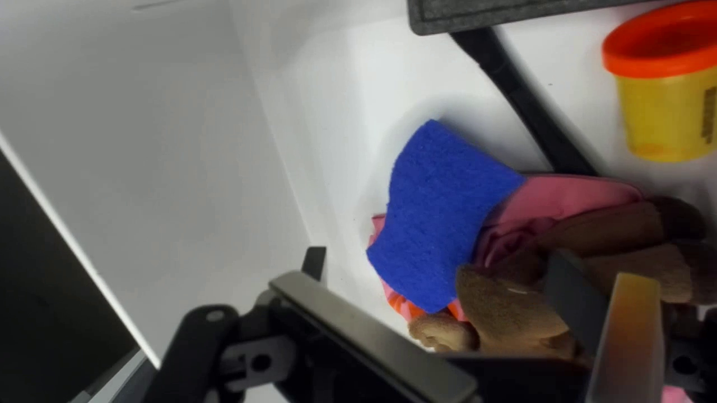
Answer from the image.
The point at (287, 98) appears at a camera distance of 29.5 centimetres.
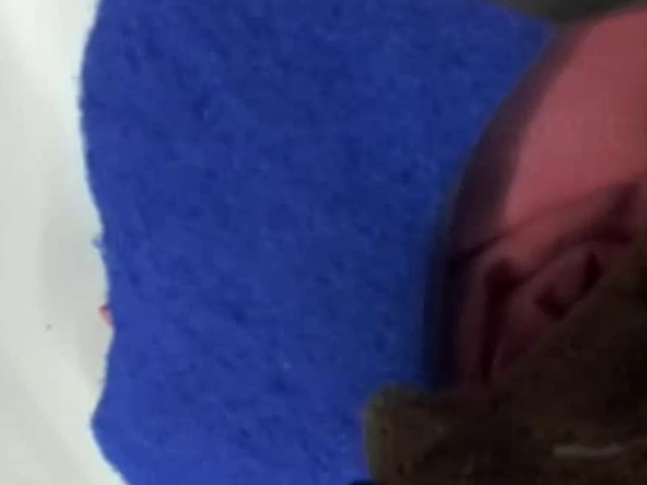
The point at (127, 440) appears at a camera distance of 20.5 centimetres.
